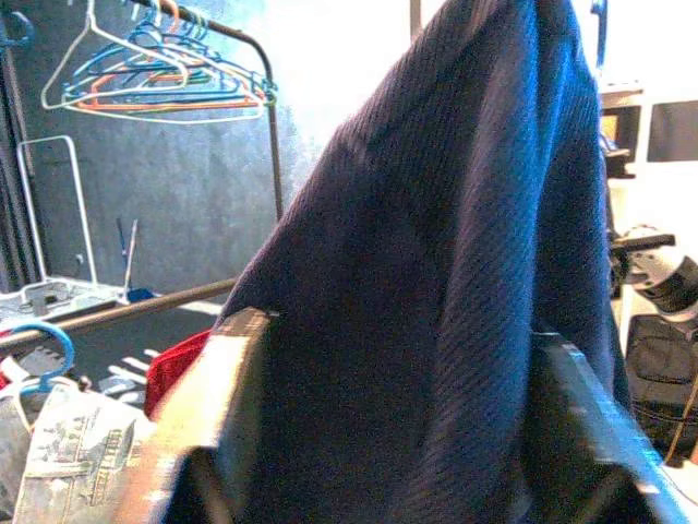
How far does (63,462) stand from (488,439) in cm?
41.4

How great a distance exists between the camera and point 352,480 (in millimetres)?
102

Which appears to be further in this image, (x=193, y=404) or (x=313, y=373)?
(x=313, y=373)

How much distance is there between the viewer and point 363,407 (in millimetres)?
102

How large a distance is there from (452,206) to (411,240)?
11 mm

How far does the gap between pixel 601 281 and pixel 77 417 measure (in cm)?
42.4

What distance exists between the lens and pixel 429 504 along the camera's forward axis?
7.3 centimetres

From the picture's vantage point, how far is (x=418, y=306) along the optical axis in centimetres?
9.3

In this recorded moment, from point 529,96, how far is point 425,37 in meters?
0.022

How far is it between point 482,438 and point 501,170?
45 millimetres

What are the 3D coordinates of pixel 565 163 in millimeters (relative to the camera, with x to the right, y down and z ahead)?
(48, -22, 99)

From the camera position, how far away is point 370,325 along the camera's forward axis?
99 mm

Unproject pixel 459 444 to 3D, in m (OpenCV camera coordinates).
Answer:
(0.017, 0.030, 0.072)

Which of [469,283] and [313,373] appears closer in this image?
[469,283]

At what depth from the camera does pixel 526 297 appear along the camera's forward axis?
73 millimetres

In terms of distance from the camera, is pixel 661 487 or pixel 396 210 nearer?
pixel 661 487

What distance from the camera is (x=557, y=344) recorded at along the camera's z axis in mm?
82

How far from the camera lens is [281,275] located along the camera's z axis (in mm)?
100

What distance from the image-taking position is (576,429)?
6.7 centimetres

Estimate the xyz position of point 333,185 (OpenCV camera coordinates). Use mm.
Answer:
(-4, -16, 91)

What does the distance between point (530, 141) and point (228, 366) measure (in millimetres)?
66
